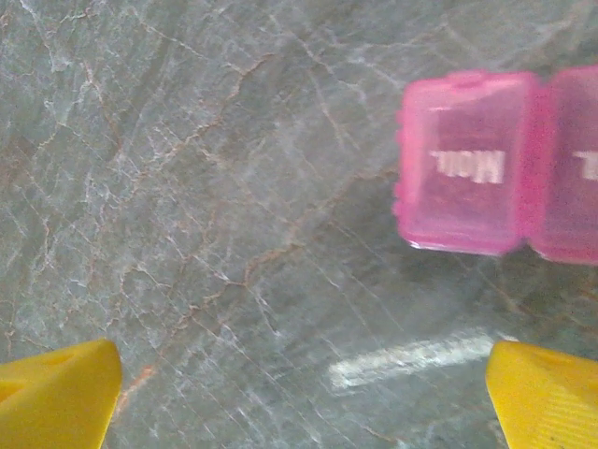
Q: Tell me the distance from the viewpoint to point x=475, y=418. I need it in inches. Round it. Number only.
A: 5
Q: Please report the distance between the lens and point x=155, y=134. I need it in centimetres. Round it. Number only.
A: 15
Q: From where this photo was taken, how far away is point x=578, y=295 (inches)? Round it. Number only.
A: 4
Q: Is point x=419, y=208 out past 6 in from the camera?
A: No
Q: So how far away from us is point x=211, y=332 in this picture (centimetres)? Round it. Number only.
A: 16
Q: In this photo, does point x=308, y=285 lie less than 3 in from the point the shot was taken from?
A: No
